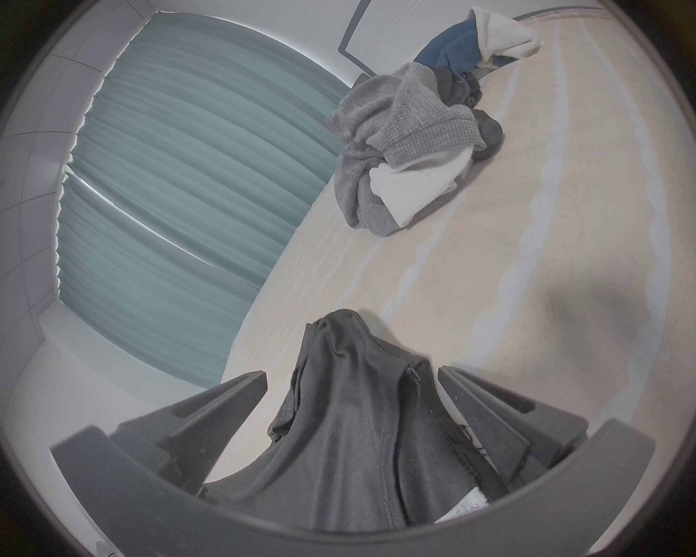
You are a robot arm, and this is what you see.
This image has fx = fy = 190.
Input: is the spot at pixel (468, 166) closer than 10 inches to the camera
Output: Yes.
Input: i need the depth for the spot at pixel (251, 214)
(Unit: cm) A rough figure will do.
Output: 122 centimetres.
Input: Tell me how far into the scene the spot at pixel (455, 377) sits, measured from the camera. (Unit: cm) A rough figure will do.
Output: 7 centimetres.
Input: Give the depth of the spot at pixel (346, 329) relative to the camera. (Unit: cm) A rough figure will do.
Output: 16 centimetres.
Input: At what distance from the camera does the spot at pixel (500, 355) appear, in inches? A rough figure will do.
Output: 3 inches.
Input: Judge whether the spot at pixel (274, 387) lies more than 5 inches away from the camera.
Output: Yes.
